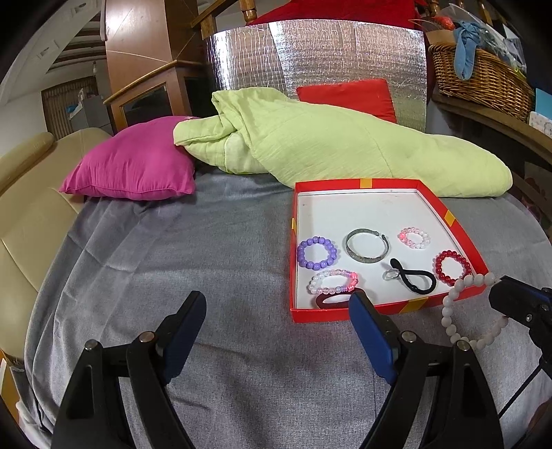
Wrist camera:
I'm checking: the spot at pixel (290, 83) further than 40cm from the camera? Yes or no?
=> Yes.
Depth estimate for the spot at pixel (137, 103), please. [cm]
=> About 64.2cm.
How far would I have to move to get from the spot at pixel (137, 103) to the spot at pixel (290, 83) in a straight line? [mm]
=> About 686mm.
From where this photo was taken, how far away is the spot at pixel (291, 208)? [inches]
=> About 14.9in.
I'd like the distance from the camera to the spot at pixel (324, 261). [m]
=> About 0.260m.
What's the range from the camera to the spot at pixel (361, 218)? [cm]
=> About 32.0cm.
